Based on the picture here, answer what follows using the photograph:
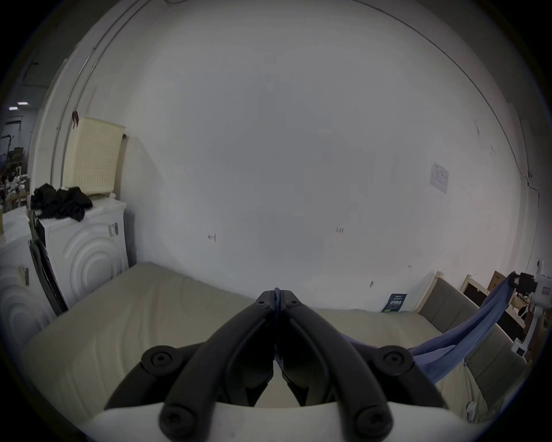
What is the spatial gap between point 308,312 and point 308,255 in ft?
2.537

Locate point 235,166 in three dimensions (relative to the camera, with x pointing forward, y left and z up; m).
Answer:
(0.755, 0.201, 0.272)

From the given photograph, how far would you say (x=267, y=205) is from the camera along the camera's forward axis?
0.786 m

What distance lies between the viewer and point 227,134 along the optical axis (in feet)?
2.373

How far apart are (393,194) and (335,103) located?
1.892ft

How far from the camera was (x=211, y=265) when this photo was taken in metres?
0.864

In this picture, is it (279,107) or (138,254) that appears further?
(138,254)

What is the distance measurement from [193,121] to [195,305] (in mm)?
939

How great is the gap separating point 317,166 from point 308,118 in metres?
0.247

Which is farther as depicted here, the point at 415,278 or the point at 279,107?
the point at 415,278

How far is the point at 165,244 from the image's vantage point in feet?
2.823

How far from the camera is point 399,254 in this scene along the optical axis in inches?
31.84

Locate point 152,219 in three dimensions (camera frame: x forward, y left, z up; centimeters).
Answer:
(83.6, 77.4, 1.0)

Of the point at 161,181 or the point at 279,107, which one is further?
the point at 161,181

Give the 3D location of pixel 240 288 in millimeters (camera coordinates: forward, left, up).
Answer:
(882, 206, -389)

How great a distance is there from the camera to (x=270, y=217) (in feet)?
2.616

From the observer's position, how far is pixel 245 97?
2.220ft

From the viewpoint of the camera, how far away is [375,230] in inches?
30.96

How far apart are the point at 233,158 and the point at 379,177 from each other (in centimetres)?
75.8

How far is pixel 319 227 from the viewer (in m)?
0.796

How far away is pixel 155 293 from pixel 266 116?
3.331 feet
